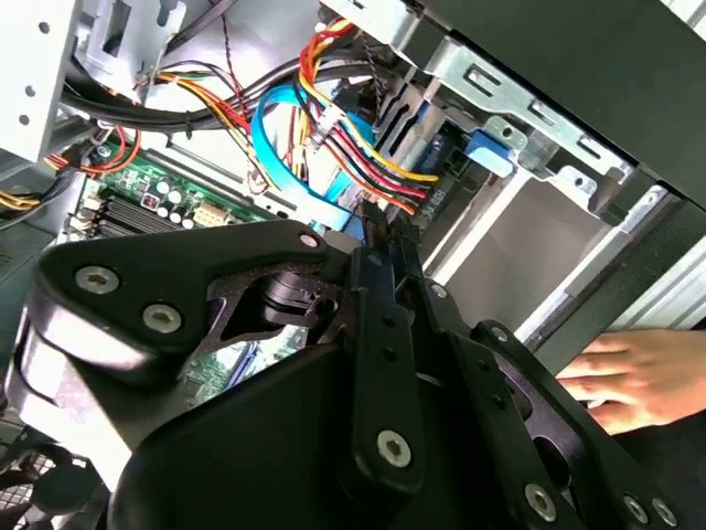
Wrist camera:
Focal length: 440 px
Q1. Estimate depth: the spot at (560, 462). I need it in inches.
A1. 3.7 inches

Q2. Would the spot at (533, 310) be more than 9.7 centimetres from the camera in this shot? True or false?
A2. true

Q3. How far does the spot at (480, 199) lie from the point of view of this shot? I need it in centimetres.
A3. 17.5 centimetres

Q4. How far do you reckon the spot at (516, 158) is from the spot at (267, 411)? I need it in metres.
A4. 0.134 metres

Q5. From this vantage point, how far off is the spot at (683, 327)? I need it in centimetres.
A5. 41.3 centimetres

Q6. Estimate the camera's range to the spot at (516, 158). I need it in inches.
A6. 6.4 inches

